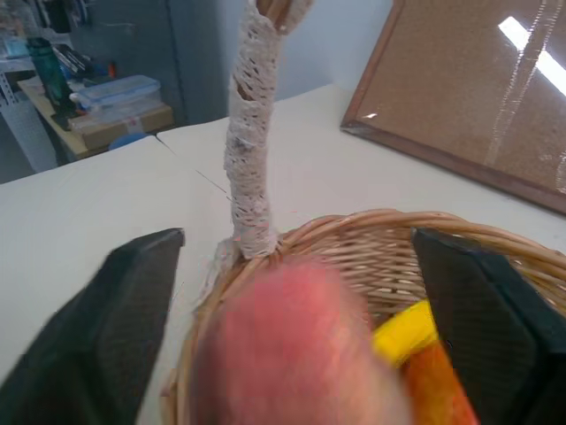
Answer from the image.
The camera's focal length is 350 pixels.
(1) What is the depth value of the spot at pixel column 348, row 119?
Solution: It's roughly 497 mm from the lens.
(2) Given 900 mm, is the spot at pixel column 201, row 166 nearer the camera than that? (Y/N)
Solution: Y.
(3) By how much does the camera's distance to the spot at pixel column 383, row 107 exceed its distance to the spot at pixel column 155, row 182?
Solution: By about 79 mm.
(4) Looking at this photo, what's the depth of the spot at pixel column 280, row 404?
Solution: It's about 106 mm away.
